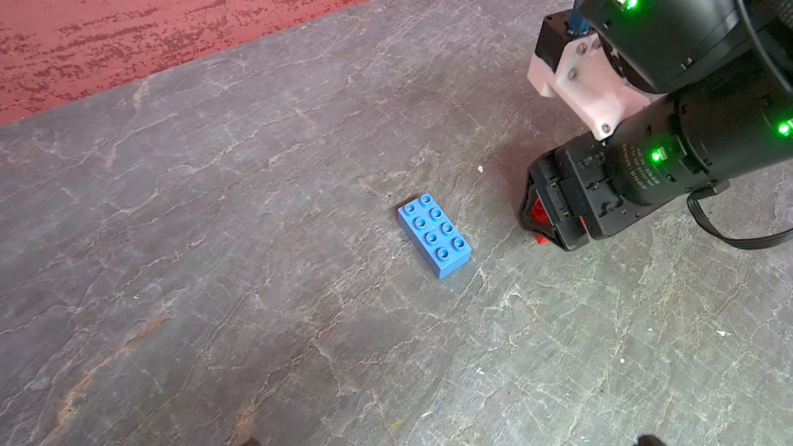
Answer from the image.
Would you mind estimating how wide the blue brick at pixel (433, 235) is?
3.5 cm

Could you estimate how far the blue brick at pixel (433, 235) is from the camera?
30.0 cm

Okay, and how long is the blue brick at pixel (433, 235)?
6.6 cm

